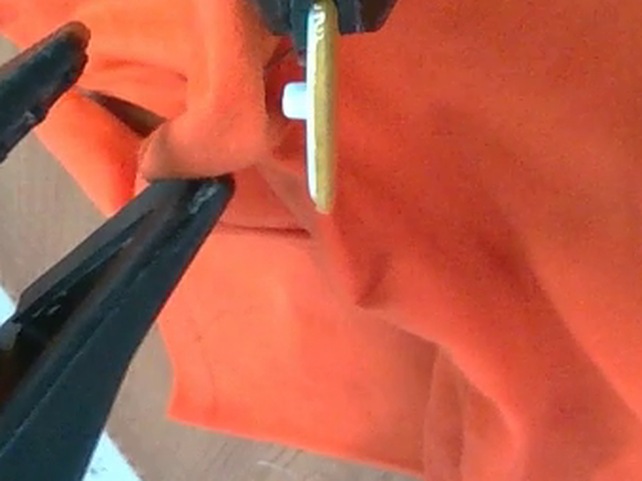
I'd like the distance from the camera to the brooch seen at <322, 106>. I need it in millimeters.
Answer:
Its depth is about 87 millimeters.
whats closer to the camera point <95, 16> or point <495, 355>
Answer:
I'd say point <495, 355>.
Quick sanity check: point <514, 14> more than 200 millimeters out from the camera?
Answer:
No.
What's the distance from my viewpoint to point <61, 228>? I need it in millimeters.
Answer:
It's roughly 293 millimeters from the lens.
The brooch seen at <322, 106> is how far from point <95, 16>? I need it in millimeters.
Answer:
Close to 146 millimeters.
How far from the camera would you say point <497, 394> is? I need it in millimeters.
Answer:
Depth: 174 millimeters.
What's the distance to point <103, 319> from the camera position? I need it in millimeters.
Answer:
I'd say 120 millimeters.
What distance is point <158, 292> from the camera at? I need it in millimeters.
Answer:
Somewhere near 123 millimeters.
